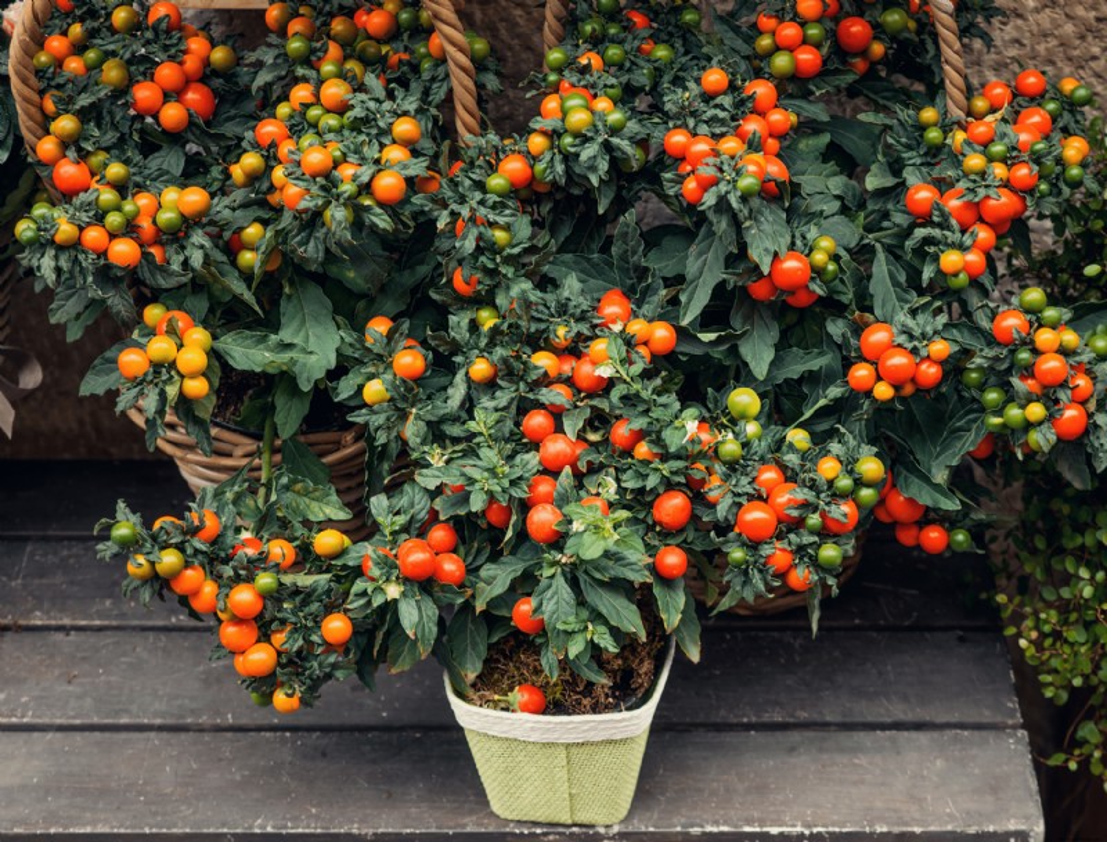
What's the cluster of orange berries at pixel (999, 166)'s width? The real width of the cluster of orange berries at pixel (999, 166) is roughly 7.7 cm.
Figure out the length of the cluster of orange berries at pixel (999, 166). Tip to tip, the cluster of orange berries at pixel (999, 166) measures about 11.4 cm.
What distance separates the burlap pot cover at pixel (559, 759) from the camera? Looking through the camera, the burlap pot cover at pixel (559, 759) is about 89.9 cm away.
I want to know how far the white pot rim at pixel (563, 723) is from the cluster of orange berries at pixel (999, 166). The real-world distance between the white pot rim at pixel (563, 723) and the cluster of orange berries at pixel (999, 166) is approximately 34.9 cm.
